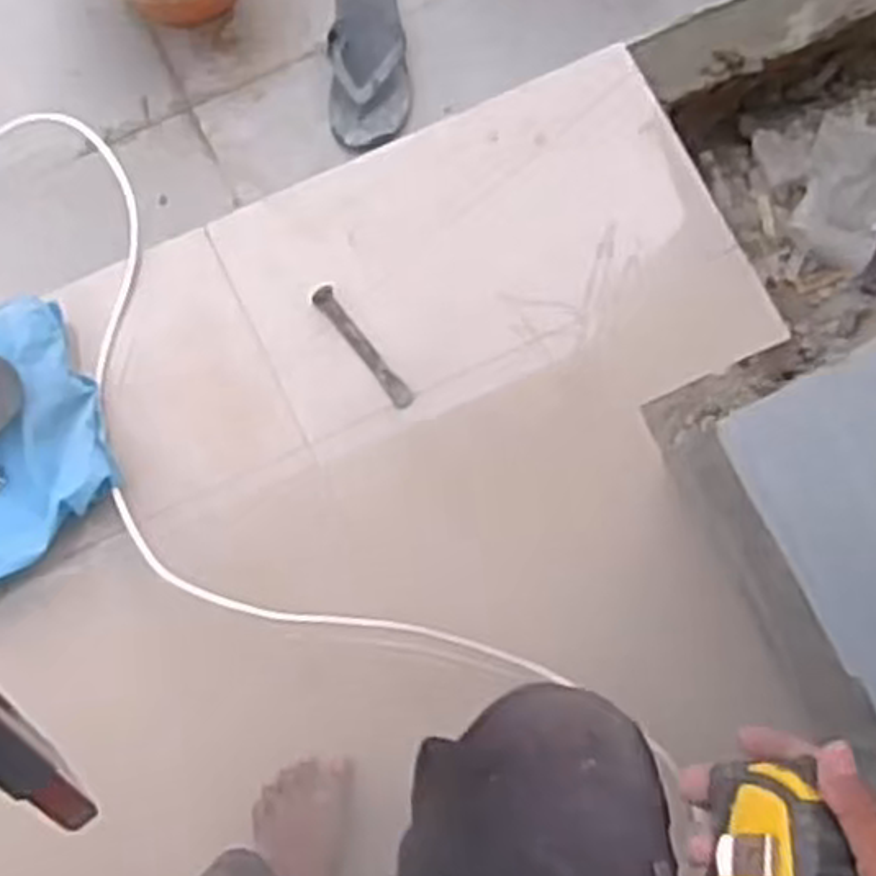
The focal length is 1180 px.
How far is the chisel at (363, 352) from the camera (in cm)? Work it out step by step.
Edge pixels: (314, 288), (408, 408)
True size ≈ 17.7 cm
Size in pixels = √((408 - 314)² + (408 - 288)²) = 152 px
Depth = focal length × true size / size in pixels = 1180 × 17.7 / 152 = 137.4 cm
